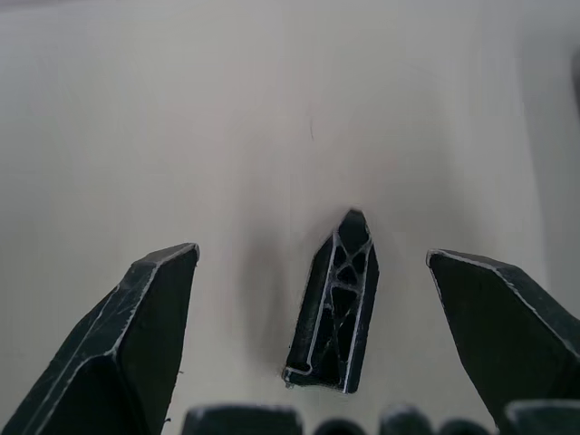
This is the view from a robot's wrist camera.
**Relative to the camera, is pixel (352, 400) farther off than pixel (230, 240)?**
no

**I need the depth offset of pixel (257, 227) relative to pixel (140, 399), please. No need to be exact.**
10 cm

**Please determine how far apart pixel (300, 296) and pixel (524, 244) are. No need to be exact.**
10 cm

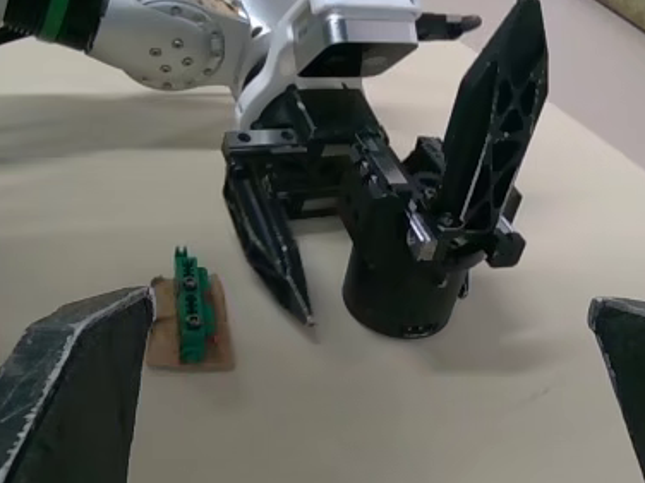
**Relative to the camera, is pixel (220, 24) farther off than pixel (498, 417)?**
yes

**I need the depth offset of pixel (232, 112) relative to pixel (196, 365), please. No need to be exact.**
16 cm

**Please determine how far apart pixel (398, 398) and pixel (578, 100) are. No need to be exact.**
34 cm

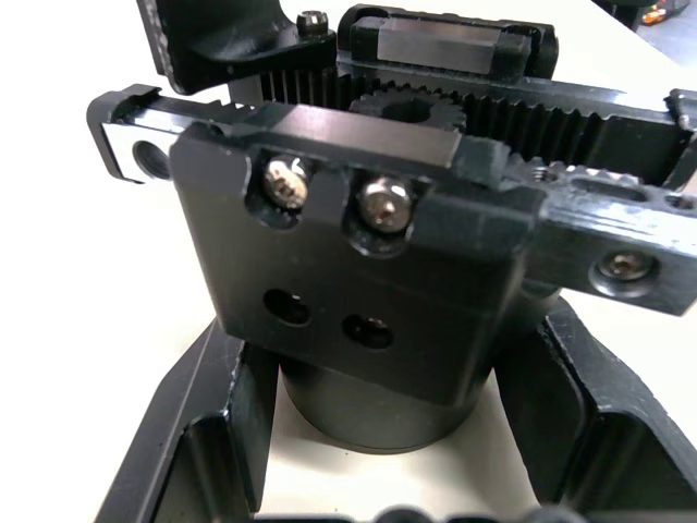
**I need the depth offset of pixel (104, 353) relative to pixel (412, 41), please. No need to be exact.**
3 cm

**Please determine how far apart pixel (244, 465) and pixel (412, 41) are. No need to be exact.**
7 cm

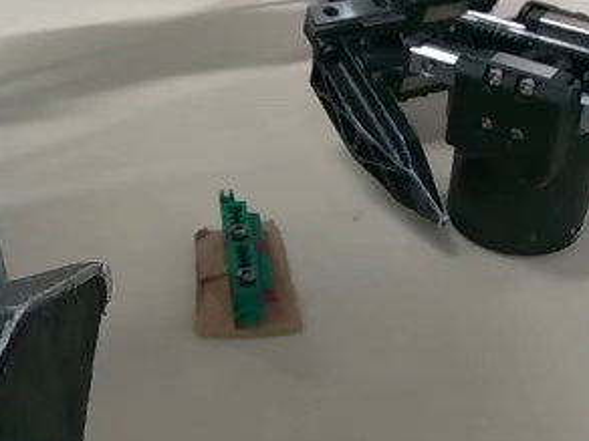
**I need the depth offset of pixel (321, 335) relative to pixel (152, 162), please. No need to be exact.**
-7 cm

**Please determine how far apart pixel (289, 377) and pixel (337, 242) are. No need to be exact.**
6 cm

